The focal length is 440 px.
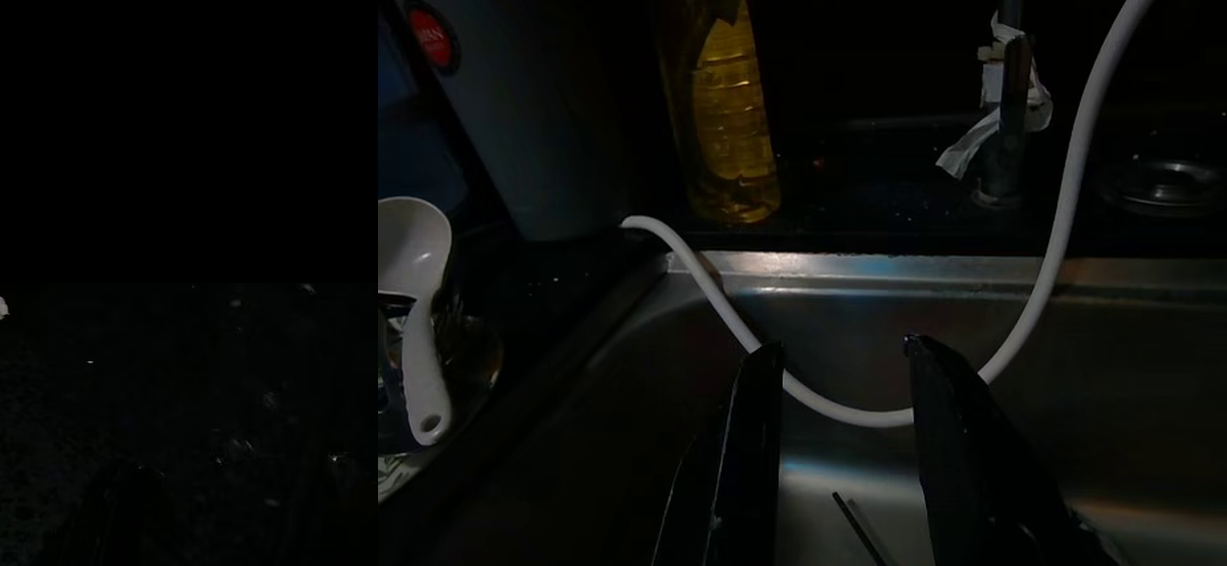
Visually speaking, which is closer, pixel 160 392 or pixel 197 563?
pixel 197 563

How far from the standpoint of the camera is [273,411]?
124 mm

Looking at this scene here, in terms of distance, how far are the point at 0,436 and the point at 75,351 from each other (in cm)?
3.8

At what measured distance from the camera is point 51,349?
0.462 feet

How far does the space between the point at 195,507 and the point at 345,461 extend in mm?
37

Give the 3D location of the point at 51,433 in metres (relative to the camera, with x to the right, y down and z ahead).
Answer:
(-0.037, 0.002, 0.118)

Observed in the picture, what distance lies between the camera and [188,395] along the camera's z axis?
0.127 metres

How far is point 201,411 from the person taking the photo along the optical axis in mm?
123

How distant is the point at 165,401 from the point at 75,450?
30mm

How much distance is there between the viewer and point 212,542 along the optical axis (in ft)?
0.333

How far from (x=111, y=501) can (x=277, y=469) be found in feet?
0.146

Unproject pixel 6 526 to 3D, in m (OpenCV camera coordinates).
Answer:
(-0.043, 0.024, 0.105)

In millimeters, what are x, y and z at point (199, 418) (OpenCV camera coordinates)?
(3, -2, 122)

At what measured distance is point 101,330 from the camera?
5.76 inches

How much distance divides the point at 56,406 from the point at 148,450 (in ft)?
0.115

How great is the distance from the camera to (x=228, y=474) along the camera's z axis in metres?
0.112

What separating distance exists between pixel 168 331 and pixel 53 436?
5.5 centimetres

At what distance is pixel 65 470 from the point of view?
0.371ft

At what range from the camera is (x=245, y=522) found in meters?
0.104

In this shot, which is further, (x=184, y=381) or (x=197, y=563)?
(x=184, y=381)
